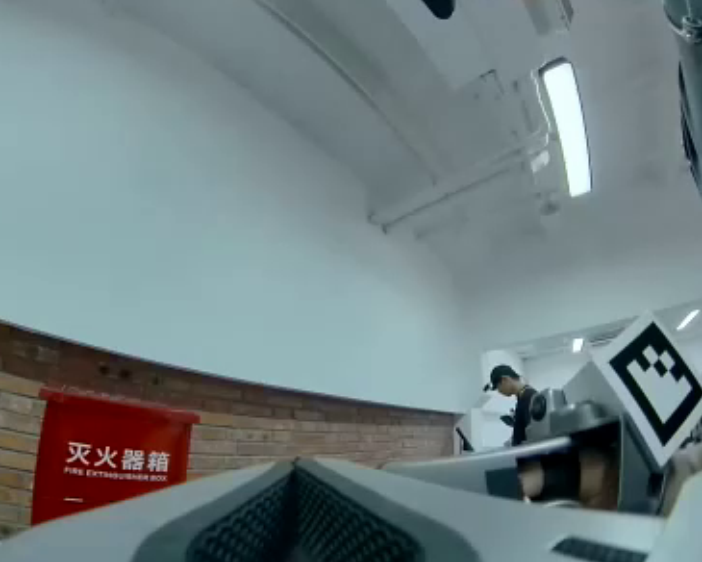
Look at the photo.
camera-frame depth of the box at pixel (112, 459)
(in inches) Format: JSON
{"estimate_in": 15.6}
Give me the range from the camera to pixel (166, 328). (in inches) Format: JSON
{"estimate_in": 33.0}
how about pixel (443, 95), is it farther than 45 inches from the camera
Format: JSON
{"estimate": true}
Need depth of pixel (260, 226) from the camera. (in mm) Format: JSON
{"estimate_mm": 1331}
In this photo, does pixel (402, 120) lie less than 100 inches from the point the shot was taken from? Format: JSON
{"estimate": true}
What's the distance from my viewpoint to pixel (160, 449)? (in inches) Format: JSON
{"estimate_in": 18.9}
